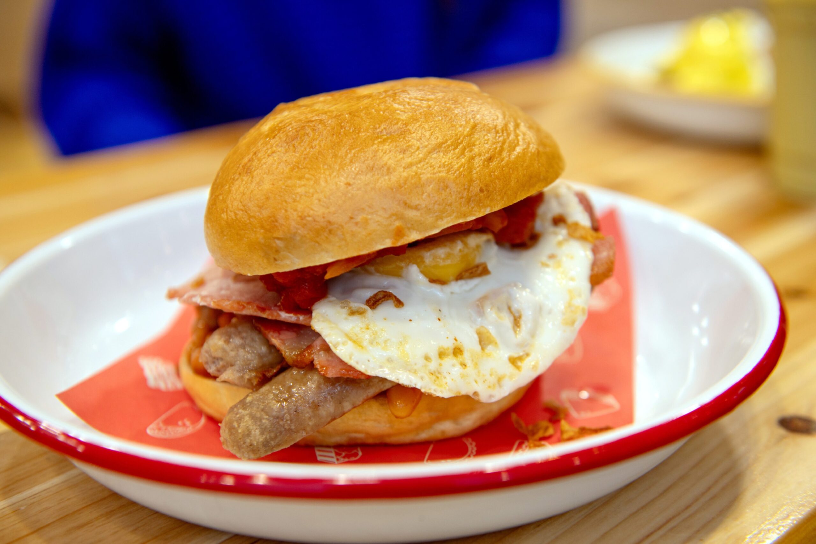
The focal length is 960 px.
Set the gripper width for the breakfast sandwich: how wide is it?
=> About 11.6 cm
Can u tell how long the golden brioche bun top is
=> About 10.6 cm
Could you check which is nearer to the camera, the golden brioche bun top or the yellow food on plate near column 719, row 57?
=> The golden brioche bun top
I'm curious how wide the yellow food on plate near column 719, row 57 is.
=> About 6.7 cm
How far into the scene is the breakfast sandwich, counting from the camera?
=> About 30.7 cm
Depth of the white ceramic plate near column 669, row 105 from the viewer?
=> About 56.9 cm
